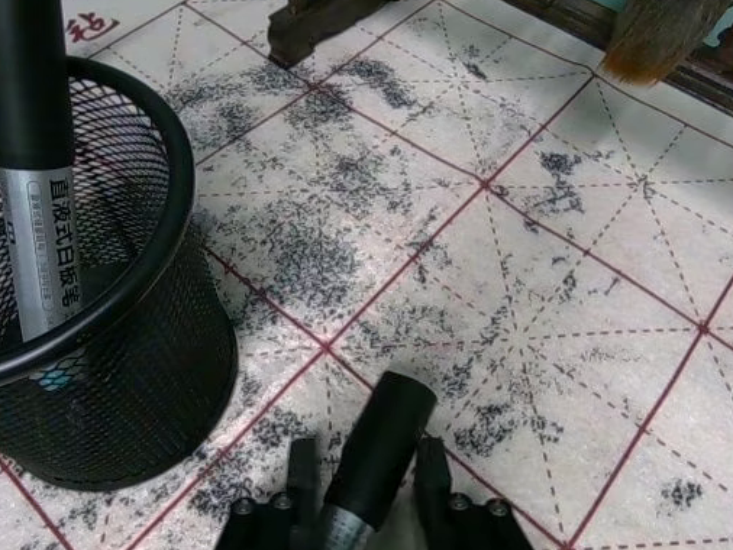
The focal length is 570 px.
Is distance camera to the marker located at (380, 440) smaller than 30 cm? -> yes
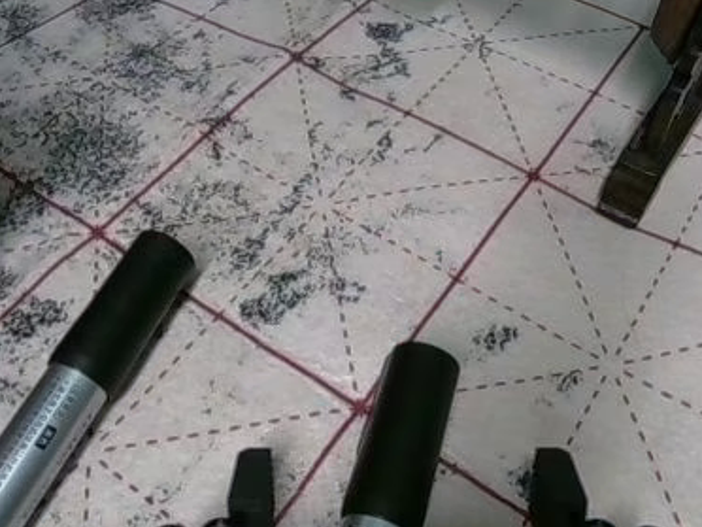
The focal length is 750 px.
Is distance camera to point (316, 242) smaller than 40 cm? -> yes
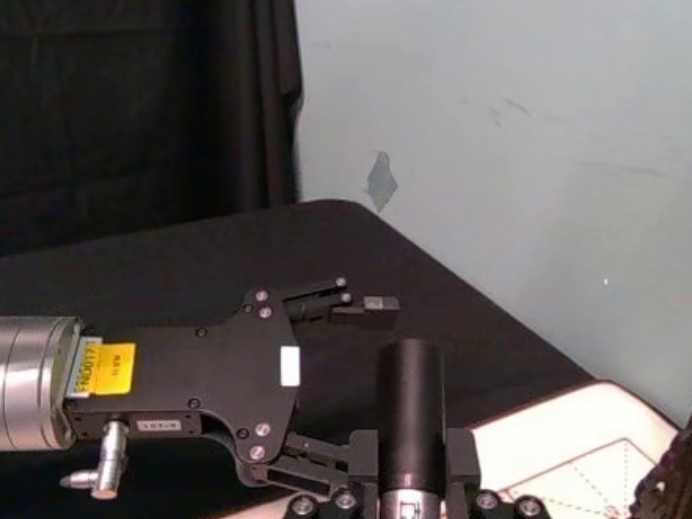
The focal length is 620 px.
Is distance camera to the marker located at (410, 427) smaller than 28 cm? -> yes
